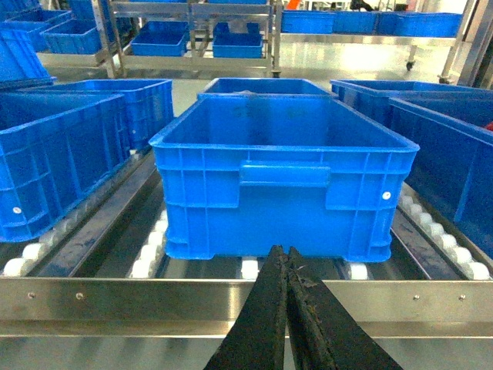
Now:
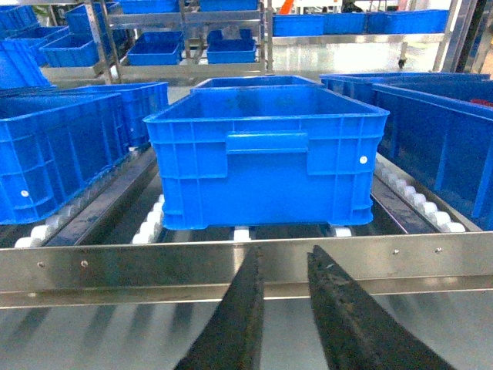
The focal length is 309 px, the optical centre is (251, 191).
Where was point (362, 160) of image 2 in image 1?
[385, 196]
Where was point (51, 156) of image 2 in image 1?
[47, 168]
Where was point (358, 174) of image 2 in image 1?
[380, 211]
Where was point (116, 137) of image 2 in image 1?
[117, 141]
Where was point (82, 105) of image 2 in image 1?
[82, 111]
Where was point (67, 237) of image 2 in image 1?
[62, 266]
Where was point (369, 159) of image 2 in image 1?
[392, 194]
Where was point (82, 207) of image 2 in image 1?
[79, 222]
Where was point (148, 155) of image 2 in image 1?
[150, 161]
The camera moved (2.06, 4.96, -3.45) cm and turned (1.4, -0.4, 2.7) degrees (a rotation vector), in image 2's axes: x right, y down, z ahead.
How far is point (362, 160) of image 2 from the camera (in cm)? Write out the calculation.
Same point in image 1: (385, 196)
Lens distortion: small
With the camera's turn undone = (385, 196) rotated by (-1.4, 0.4, -2.7) degrees = (388, 197)
Shift in y = 197 − 160 = 37 px
Pixels from centre = 197 − 191 = 6 px
Depth = (focal length × move down − pixels from centre × move ahead) / shift = (309 × 4.96 − 6 × (-3.45)) / 37 = (1532.64 − (-20.7)) / 37 = 1553.34 / 37 = 42.0 cm
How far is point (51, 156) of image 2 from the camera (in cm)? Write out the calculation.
Same point in image 1: (47, 168)
Lens distortion: small
With the camera's turn undone = (47, 168) rotated by (-1.4, 0.4, -2.7) degrees = (50, 185)
Shift in y = 185 − 156 = 29 px
Pixels from centre = 185 − 191 = -6 px
Depth = (focal length × move down − pixels from centre × move ahead) / shift = (309 × 4.96 − (-6) × (-3.45)) / 29 = (1532.64 − 20.7) / 29 = 1511.94 / 29 = 52.1 cm
